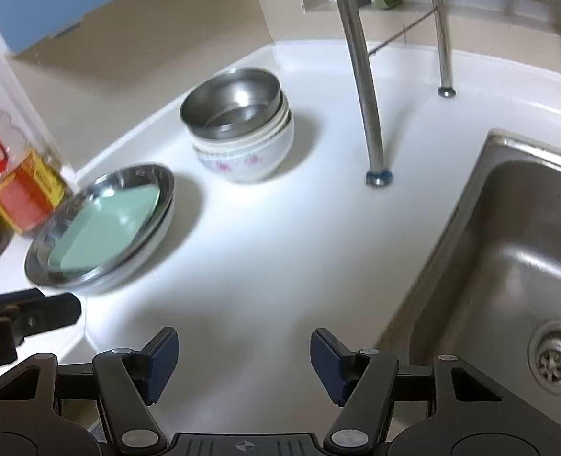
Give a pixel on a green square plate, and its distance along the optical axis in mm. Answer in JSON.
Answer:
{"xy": [106, 227], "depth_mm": 430}

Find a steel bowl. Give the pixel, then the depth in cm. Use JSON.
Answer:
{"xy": [230, 104], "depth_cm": 41.5}

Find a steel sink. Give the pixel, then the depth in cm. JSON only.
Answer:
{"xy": [532, 281], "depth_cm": 44.0}

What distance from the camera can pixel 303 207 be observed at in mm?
381

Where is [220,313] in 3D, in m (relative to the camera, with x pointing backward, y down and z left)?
(-0.307, 0.074, 0.051)

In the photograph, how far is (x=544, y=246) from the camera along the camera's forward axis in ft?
1.415

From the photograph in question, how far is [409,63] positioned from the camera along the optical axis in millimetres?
526

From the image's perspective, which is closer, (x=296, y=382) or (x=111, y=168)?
(x=296, y=382)

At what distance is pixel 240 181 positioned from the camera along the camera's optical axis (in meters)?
0.404

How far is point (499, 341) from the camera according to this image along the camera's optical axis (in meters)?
0.407

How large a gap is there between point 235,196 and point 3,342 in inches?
12.85

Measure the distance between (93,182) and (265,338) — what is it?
34.0cm

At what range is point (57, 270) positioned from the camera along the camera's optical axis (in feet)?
1.194

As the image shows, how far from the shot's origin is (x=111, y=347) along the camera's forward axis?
30.3cm

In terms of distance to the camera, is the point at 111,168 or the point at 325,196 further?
the point at 111,168

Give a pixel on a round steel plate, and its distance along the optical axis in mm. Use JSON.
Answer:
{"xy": [130, 176], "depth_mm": 444}

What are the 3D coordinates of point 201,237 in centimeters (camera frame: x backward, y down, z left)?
(-38.4, 1.0, 8.4)

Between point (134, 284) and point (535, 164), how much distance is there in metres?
0.507

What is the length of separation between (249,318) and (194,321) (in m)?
0.051

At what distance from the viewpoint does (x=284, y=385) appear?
0.246 meters

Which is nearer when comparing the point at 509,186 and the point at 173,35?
the point at 509,186
